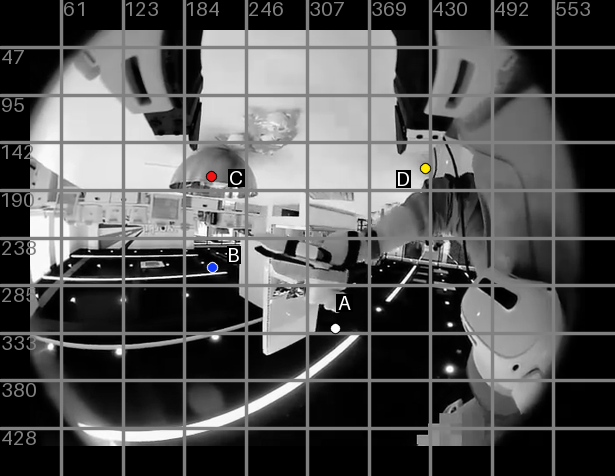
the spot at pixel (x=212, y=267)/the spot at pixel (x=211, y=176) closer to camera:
the spot at pixel (x=211, y=176)
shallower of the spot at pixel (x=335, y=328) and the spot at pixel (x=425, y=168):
the spot at pixel (x=425, y=168)
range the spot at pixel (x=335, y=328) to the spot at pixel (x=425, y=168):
3.667 meters
